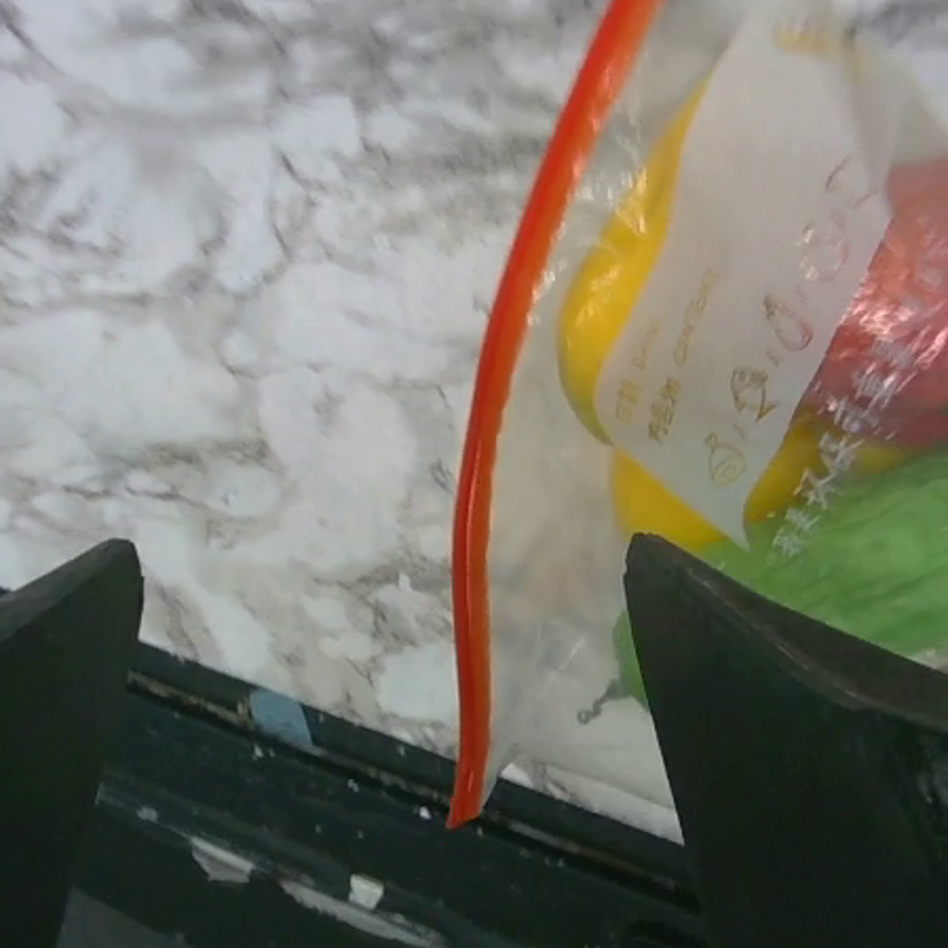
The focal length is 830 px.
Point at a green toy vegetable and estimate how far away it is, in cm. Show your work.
Pixel: (925, 552)
Endpoints: (885, 474), (946, 645)
Span in pixels = sqrt((946 - 885)^2 + (645 - 474)^2) = 182 px
Physical span ≈ 4.2 cm
Depth = focal length * physical span / span in pixels = 830 * 4.2 / 182 = 19.2 cm
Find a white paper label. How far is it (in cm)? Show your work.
Pixel: (780, 210)
Endpoints: (653, 472), (845, 50)
Span in pixels = sqrt((845 - 653)^2 + (472 - 50)^2) = 464 px
Physical span ≈ 10.7 cm
Depth = focal length * physical span / span in pixels = 830 * 10.7 / 464 = 19.1 cm
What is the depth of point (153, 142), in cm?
38.9
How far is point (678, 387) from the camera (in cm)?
20.6
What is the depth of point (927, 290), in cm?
16.9
